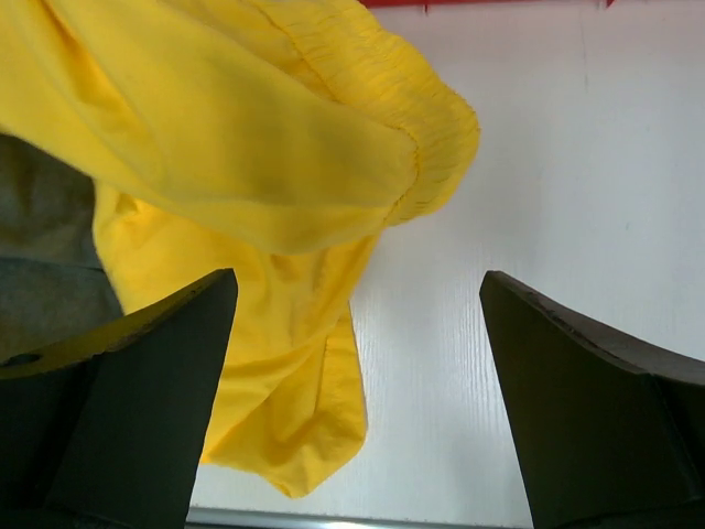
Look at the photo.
Taking 10 centimeters as the threshold, is pixel [647, 49] beyond it from the camera? Reply YES or NO.
YES
Taking 20 centimeters as the threshold, is pixel [620, 136] beyond it from the camera? Reply YES or NO.
YES
Taking 4 centimeters as the threshold, is pixel [169, 428] beyond it from the camera? Reply YES or NO.
YES
Taking 7.5 centimeters as the threshold, is pixel [370, 154] beyond it from the camera? Reply YES or NO.
YES
Taking 90 centimeters as the threshold, is pixel [391, 291] beyond it from the camera? Reply YES or NO.
NO
Taking 5 centimeters as the threshold, is pixel [180, 314] beyond it from the camera? Reply YES or NO.
YES
is pixel [176, 66] closer than 35 centimeters to the camera
Reply YES or NO.
YES
Give the 3D distance separating pixel [180, 314] and pixel [176, 66]. Answer in cm. Just the number.
9.7
